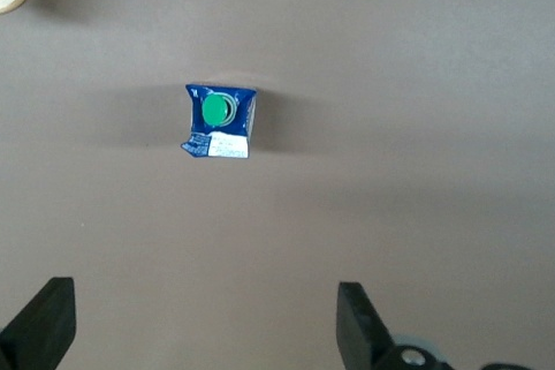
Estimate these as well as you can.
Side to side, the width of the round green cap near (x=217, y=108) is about 3.0 centimetres.
